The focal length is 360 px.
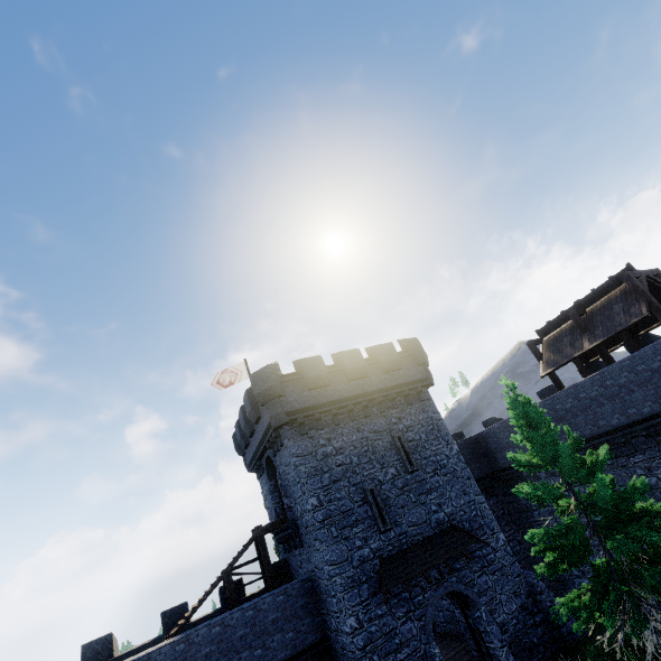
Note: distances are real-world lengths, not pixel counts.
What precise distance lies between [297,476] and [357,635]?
6.82 meters

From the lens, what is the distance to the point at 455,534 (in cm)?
1792

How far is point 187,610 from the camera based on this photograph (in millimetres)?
18823

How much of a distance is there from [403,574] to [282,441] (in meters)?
8.32

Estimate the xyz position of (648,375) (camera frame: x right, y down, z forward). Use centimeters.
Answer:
(1392, 206, 1576)

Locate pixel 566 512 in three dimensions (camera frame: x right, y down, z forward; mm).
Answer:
(8411, 6553, 12667)

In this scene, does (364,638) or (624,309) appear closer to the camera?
(364,638)

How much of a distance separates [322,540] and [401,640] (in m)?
5.09

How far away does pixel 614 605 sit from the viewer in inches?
408

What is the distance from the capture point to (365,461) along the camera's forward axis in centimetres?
1891

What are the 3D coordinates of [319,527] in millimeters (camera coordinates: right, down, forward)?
(-506, 9240, 16451)

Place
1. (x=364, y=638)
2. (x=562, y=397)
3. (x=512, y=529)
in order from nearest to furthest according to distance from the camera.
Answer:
(x=364, y=638) < (x=562, y=397) < (x=512, y=529)

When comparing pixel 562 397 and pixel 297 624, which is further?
pixel 562 397

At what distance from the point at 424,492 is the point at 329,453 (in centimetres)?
552

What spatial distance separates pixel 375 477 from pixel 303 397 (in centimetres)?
568

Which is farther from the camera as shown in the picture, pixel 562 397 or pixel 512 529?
pixel 512 529

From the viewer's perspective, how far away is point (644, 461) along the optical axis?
1665 centimetres

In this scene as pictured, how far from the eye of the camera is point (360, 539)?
16647 mm

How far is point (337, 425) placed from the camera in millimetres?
19528

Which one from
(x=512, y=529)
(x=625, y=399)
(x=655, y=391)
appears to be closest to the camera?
(x=655, y=391)

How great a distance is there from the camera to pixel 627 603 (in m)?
10.2

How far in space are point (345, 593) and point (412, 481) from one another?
6.31m

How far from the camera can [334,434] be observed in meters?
19.2
